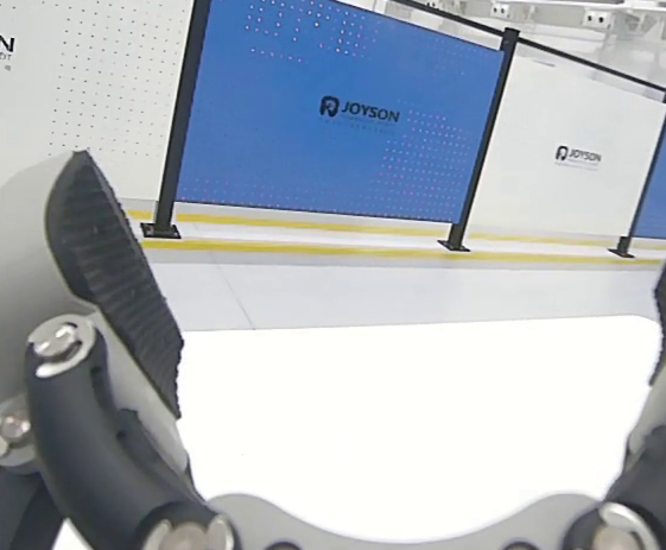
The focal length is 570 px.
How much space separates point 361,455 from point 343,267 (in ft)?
6.241

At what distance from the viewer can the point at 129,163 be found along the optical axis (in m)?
2.193

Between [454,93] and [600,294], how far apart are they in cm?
123.8

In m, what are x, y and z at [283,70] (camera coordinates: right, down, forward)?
(-0.207, -0.807, 2.219)

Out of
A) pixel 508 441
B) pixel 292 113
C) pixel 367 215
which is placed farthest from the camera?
pixel 367 215

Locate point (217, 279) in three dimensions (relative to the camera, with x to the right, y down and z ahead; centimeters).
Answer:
(-39.0, 1.0, 205.6)

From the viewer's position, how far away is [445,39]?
7.971ft

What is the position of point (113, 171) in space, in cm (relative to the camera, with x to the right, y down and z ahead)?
(-80.7, -38.3, 218.5)

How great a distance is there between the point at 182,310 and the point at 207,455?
1.445 metres

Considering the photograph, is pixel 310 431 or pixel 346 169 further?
pixel 346 169

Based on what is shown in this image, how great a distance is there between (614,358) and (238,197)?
1.906m

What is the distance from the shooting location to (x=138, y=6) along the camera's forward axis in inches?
76.29

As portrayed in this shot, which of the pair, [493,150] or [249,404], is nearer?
[249,404]

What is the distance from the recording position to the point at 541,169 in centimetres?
301.5

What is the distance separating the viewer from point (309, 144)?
7.878 ft

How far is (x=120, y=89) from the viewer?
2.051 meters

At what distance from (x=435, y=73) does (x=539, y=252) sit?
1.257 meters

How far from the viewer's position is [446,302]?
2.281m

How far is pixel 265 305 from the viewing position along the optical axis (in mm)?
1961

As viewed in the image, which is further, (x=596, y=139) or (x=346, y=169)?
(x=596, y=139)

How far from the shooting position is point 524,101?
9.024 ft

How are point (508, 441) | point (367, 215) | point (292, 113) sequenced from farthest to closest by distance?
1. point (367, 215)
2. point (292, 113)
3. point (508, 441)

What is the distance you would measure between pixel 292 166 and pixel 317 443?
2.047 meters
